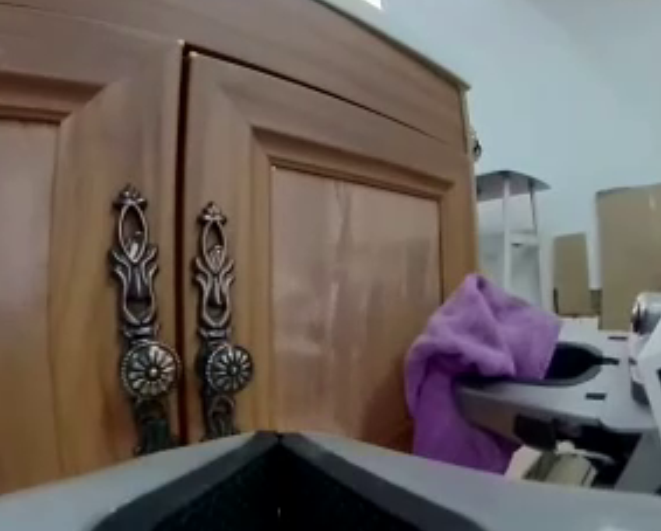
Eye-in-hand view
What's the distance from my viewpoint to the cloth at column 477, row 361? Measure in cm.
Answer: 21.0
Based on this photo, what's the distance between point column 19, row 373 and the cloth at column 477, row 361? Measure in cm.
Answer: 23.7
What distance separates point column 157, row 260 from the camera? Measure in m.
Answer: 0.137
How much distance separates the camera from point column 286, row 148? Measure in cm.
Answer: 19.1
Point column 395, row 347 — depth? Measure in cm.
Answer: 25.6
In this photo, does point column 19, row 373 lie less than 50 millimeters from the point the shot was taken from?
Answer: nope
